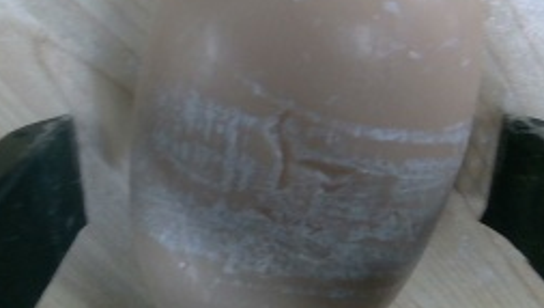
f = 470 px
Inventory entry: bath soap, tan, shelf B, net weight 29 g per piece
Question: Camera-to-surface at (145, 296) range? (in inches) Roughly is fine.
Answer: About 5 in.

Question: please estimate depth for the surface at (459, 115)
(in inches) Roughly is fine.
Answer: About 3 in.

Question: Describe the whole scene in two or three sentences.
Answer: A smooth, rounded tan object with whitish scuffs and small cracks across its middle fills most of the view. It lies on a pale surface with wood-like grain. Dark gripper fingers show at the left and right edges of the photo.

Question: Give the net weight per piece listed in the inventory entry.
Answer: The listed net weight is 29 g per piece.

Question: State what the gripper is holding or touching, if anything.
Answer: Nothing, as far as can be seen

Question: Can you tell if the tan oval soap bar at (304, 110) is closer to the camera than the surface at (106, 276)?
Answer: Yes.

